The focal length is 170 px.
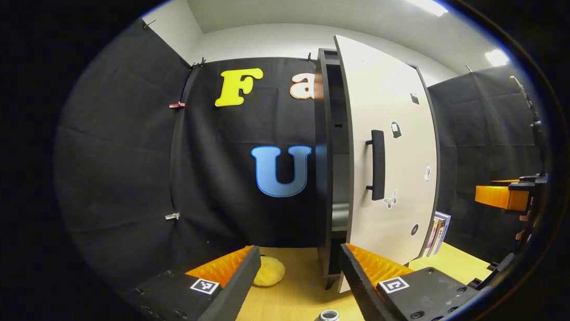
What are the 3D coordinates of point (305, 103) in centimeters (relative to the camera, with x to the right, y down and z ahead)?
(11.7, -39.1, 93.9)

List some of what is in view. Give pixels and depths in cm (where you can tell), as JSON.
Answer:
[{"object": "light wooden counter", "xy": [289, 302]}, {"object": "black bar handle", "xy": [378, 165], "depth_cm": 27.7}]

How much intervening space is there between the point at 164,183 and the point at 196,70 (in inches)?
34.67

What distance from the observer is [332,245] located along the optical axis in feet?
1.363

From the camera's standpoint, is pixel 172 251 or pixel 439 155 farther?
pixel 172 251

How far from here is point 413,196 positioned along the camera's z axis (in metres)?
0.324

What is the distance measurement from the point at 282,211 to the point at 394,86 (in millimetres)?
836

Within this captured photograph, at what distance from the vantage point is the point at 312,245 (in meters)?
0.867

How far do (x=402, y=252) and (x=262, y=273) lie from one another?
0.491m

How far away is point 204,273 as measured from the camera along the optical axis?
79mm

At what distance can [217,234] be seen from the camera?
0.860 meters

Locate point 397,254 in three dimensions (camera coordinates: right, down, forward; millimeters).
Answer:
(317, 304, 319)

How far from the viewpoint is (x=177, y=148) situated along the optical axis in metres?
0.835

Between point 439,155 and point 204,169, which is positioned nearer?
point 439,155

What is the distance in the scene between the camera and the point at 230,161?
889mm

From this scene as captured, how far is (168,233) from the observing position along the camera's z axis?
0.674 m

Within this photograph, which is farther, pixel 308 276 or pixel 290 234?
pixel 290 234

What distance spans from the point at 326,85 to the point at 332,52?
185mm
